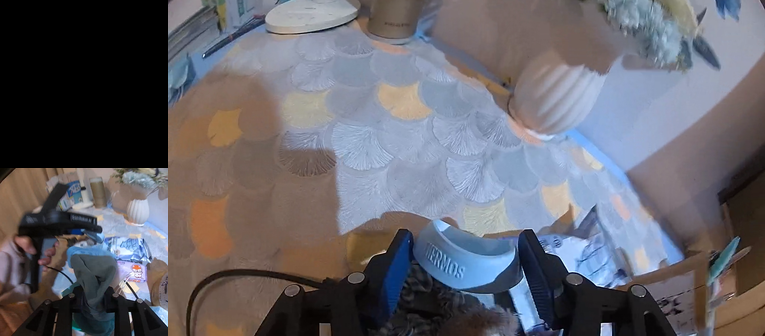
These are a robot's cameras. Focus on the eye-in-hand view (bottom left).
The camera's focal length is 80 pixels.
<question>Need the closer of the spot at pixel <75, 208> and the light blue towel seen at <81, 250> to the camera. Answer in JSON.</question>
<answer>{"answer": "light blue towel seen at <81, 250>"}</answer>
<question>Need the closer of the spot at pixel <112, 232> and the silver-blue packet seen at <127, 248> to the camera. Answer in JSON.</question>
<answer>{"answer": "silver-blue packet seen at <127, 248>"}</answer>
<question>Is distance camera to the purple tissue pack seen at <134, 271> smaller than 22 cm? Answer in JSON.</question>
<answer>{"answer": true}</answer>
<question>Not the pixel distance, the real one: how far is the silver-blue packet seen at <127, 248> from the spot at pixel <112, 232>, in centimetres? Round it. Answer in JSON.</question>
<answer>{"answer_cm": 11}</answer>
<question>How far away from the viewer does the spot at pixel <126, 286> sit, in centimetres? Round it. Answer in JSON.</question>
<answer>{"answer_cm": 14}</answer>
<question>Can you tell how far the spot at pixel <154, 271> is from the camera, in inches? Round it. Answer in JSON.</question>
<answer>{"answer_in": 5}</answer>
